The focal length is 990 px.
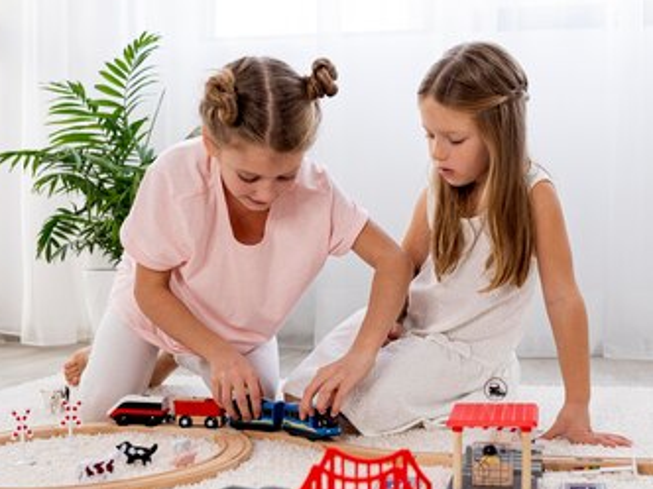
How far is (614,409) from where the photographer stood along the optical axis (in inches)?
76.2

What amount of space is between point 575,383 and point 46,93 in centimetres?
228

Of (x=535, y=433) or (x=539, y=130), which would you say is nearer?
(x=535, y=433)

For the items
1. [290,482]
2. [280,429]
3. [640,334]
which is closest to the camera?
[290,482]

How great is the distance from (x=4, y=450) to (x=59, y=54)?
2.03 m

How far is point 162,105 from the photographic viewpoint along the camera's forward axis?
3267mm

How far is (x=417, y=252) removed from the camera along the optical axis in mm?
1988

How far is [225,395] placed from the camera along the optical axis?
5.46 feet

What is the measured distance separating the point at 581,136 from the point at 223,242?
1505mm

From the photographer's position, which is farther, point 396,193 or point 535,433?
point 396,193

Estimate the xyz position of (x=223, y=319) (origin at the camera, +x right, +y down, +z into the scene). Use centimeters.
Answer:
(-19, 14, 188)

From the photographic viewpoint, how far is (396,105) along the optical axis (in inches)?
121

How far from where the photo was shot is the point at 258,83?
5.09 feet

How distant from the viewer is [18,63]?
3.42m

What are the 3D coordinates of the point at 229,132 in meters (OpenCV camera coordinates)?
(-0.15, -0.17, 1.54)

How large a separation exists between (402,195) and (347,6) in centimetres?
62

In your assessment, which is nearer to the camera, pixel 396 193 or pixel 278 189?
pixel 278 189

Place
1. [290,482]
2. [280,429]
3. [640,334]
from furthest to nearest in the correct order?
1. [640,334]
2. [280,429]
3. [290,482]

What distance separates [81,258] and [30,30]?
778 mm

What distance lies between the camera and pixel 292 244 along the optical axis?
1.80 meters

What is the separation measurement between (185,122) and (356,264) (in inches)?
28.8

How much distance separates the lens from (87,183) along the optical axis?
288cm

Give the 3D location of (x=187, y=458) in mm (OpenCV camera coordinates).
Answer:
(-207, 322, 1509)
